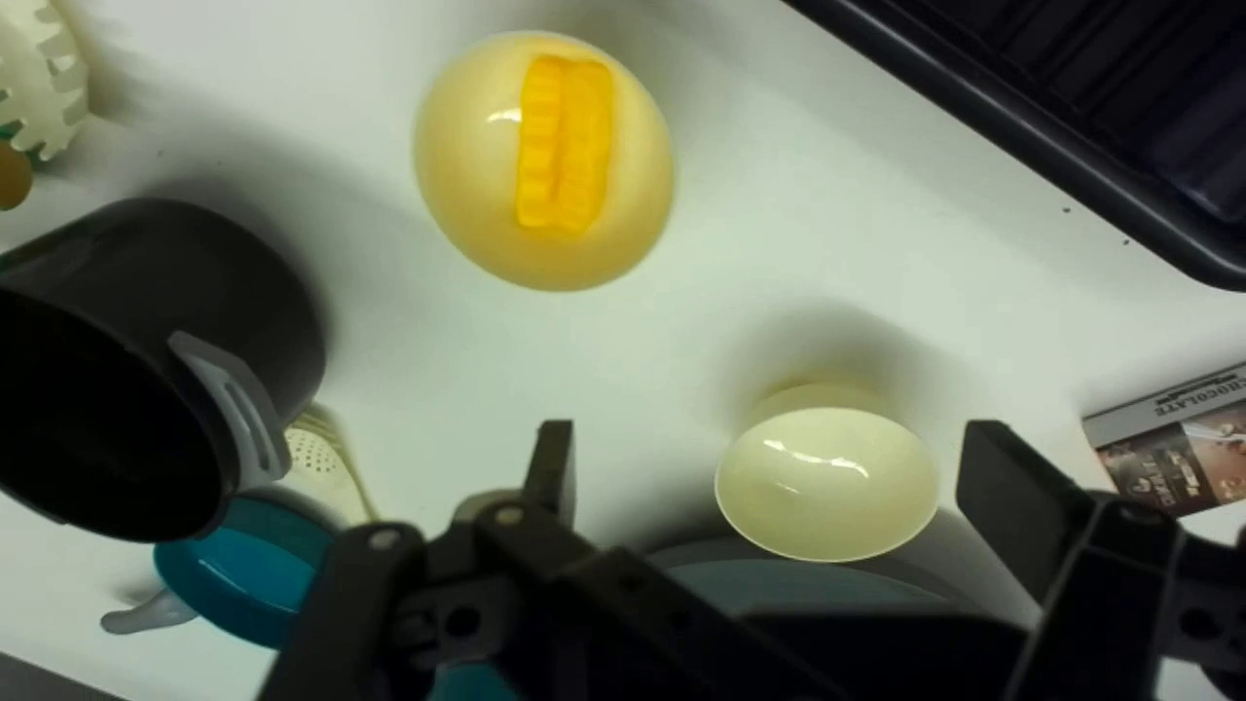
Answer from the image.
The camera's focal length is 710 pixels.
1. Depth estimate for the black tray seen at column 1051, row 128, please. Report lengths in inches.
~7.5 in
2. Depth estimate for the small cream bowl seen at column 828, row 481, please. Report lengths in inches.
~11.9 in
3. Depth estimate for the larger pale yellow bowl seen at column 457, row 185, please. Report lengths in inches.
~9.3 in
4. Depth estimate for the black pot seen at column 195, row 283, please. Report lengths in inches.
~9.8 in
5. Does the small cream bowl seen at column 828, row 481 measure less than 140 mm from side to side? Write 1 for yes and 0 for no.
1
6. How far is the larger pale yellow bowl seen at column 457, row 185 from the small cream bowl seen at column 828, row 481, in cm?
~19.1 cm
